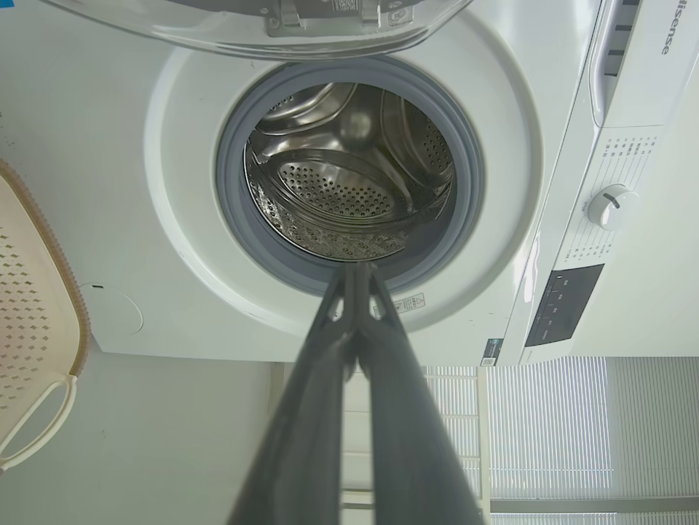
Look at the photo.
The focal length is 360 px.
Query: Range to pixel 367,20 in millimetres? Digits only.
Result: 337
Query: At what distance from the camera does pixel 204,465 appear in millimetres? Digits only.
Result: 1122
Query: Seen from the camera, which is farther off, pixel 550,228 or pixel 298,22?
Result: pixel 550,228
